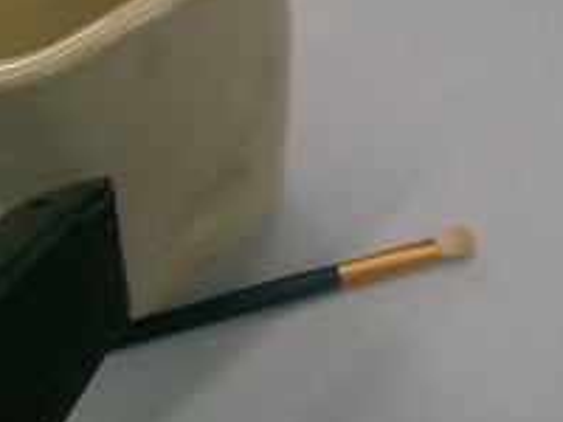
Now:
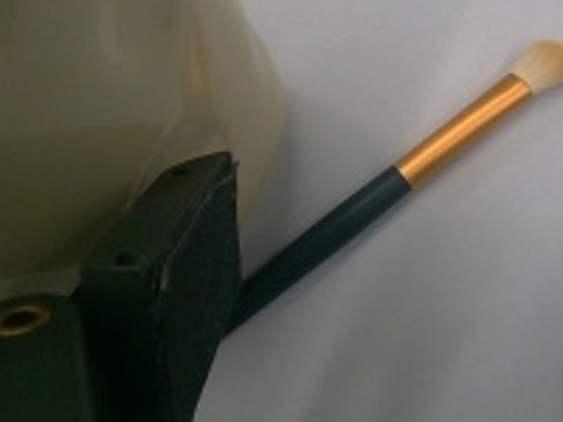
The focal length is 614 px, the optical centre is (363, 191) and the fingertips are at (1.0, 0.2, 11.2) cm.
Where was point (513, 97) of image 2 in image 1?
[429, 252]
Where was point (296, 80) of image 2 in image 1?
[293, 192]
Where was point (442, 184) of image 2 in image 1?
[363, 291]
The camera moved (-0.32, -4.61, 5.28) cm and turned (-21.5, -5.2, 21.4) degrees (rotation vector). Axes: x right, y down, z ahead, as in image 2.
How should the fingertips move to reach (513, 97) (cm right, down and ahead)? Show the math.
In image 1: (429, 252)
Lens distortion: small
With the camera's turn undone = (429, 252) rotated by (21.5, 5.2, -21.4) degrees = (464, -20)
Parallax in y = -20 - 97 = -117 px
Pixels from centre = -20 - 191 = -211 px
Depth = (focal length × move down - pixels from centre × move ahead) / parallax = (614 × (-4.61) - (-211) × 5.28) / (-117) = (-2830.54 - (-1114.08)) / (-117) = -1716.46 / (-117) = 14.7 cm
Right of the camera = (x - centre x) × depth / focal length = (513 - 363) × 14.7 / 614 = 3.6 cm
Down from the camera = (y - centre y) × depth / focal length = (97 - 191) × 14.7 / 614 = -2.3 cm
From the fingertips = (right, down, depth) - fingertips = (3.6, -2.3, 14.7) - (1.0, 0.2, 11.2) = (2.6, -2.5, 3.5) cm
Between the fingers? no
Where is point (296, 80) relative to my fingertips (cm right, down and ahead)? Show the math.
In image 1: (293, 192)
Lens distortion: small
With the camera's turn undone = (293, 192) rotated by (21.5, 5.2, -21.4) degrees = (306, -26)
Parallax in y = -26 - 80 = -106 px
Pixels from centre = -26 - 191 = -217 px
Depth = (focal length × move down - pixels from centre × move ahead) / parallax = (614 × (-4.61) - (-217) × 5.28) / (-106) = (-2830.54 - (-1145.76)) / (-106) = -1684.78 / (-106) = 15.9 cm
Right of the camera = (x - centre x) × depth / focal length = (296 - 363) × 15.9 / 614 = -1.7 cm
Down from the camera = (y - centre y) × depth / focal length = (80 - 191) × 15.9 / 614 = -2.9 cm
From the fingertips = (right, down, depth) - fingertips = (-1.7, -2.9, 15.9) - (1.0, 0.2, 11.2) = (-2.7, -3.1, 4.7) cm
Between the fingers? no
